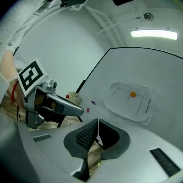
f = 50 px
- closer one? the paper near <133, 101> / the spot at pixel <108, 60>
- The paper near <133, 101>.
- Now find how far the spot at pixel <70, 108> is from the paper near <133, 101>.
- 311 millimetres.
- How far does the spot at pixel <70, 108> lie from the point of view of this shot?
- 131 millimetres.
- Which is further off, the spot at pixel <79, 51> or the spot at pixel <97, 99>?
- The spot at pixel <79, 51>.
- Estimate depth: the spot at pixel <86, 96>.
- 513 millimetres.
